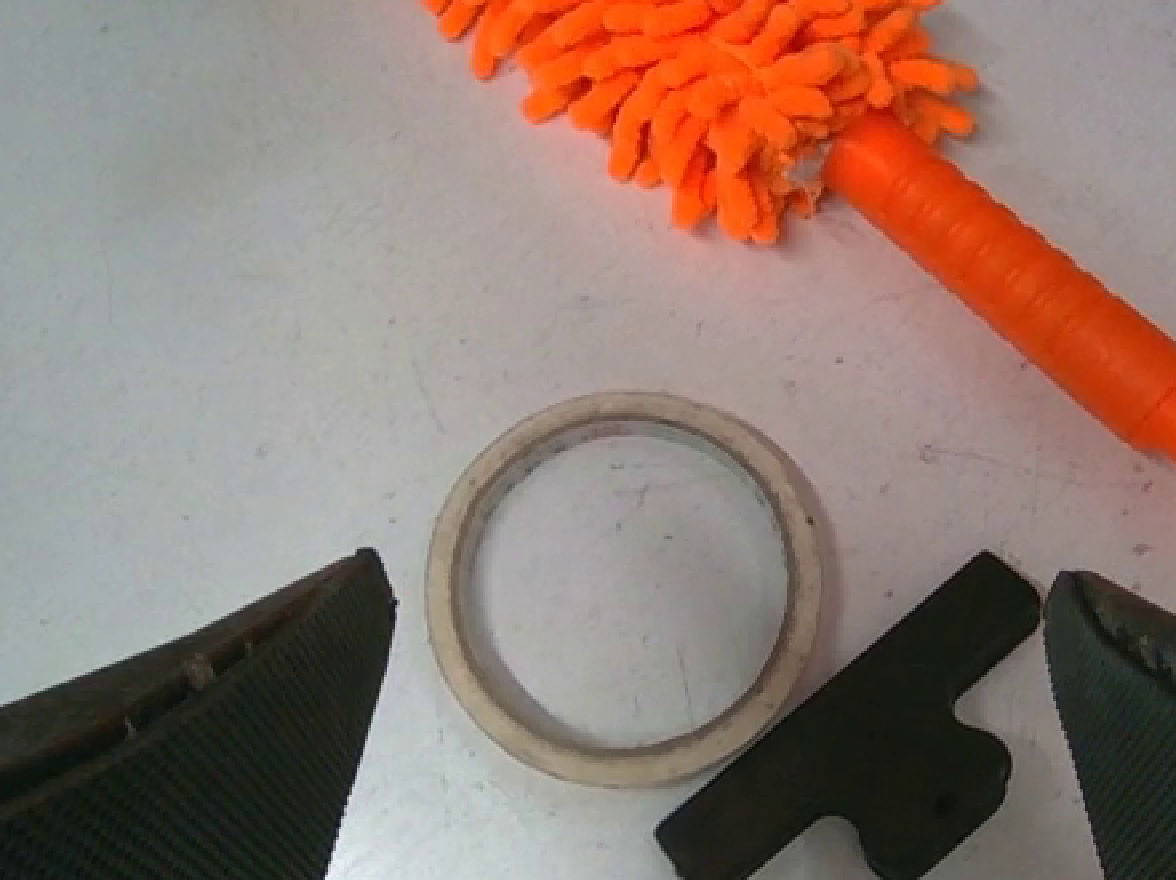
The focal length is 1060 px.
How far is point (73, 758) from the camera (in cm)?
8.0
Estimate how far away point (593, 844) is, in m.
0.23
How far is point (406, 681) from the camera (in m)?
0.24
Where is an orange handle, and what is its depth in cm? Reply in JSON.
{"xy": [1137, 380], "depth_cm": 23.4}
